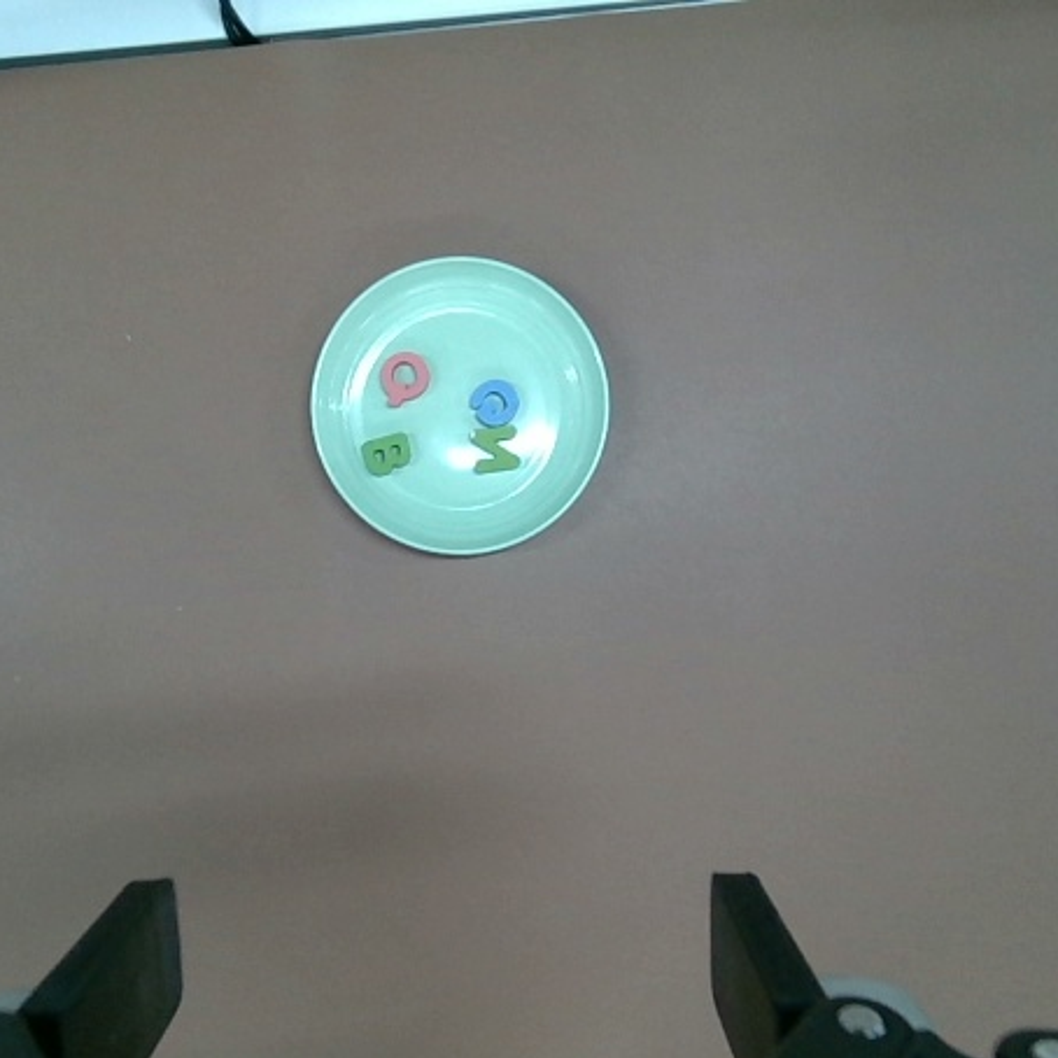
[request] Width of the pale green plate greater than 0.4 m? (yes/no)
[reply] no
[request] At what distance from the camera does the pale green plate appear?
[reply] around 0.615 m
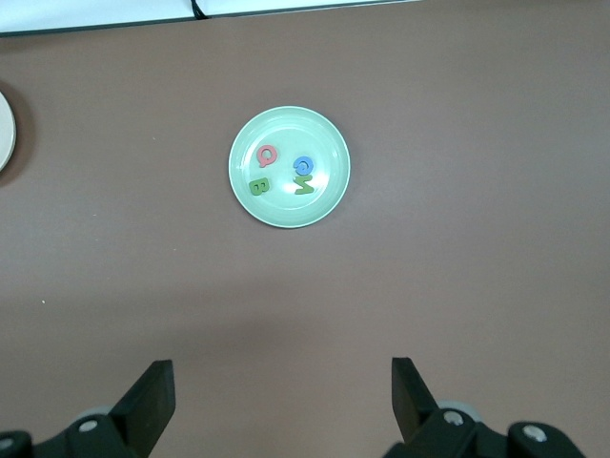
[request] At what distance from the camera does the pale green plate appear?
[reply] around 0.616 m
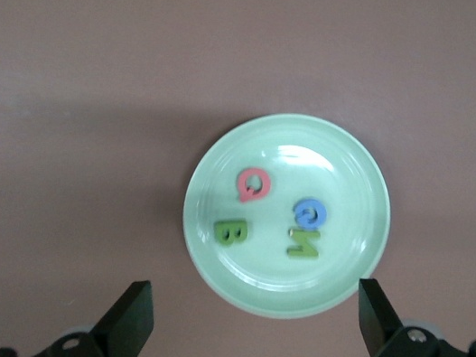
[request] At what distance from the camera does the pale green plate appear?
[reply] around 0.349 m
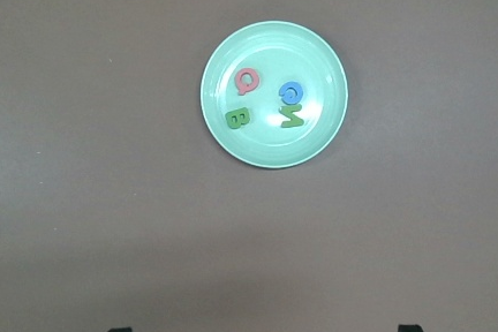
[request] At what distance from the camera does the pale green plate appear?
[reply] around 0.615 m
